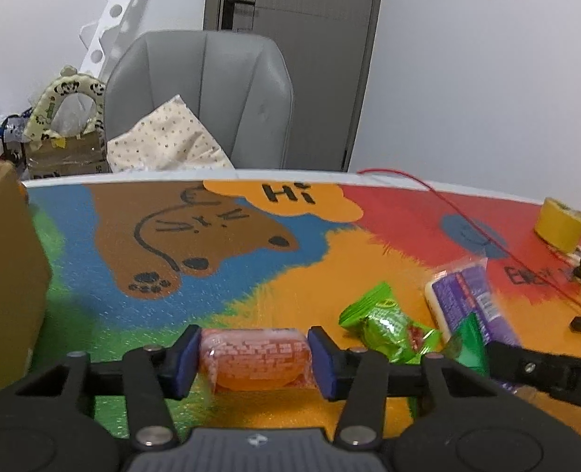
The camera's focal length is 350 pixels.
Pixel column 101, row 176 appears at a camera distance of 35.4 centimeters.
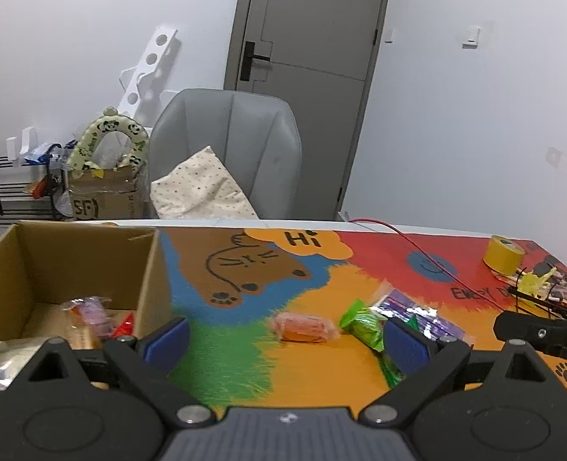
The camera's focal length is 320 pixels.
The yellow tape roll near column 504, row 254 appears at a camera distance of 49.6 centimeters.
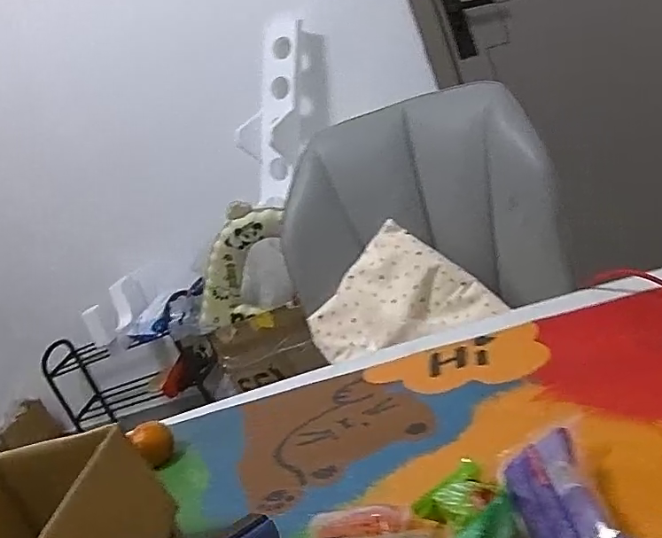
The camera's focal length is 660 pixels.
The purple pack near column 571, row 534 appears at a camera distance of 26.3 centimeters.
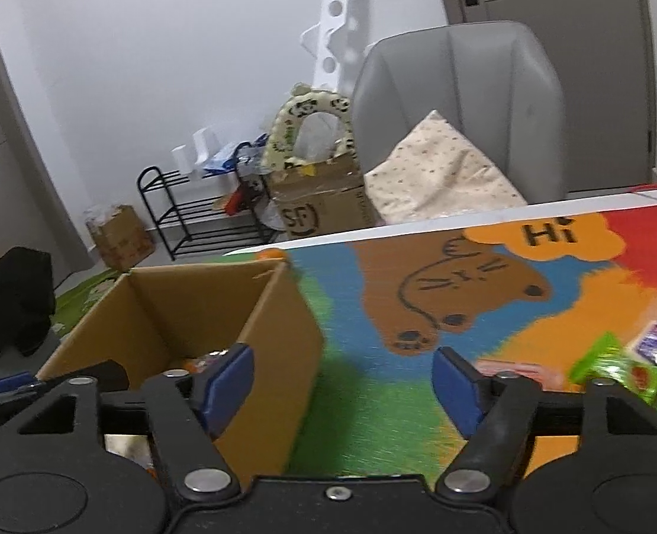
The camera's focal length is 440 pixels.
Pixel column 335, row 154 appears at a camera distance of 166.2 centimeters.
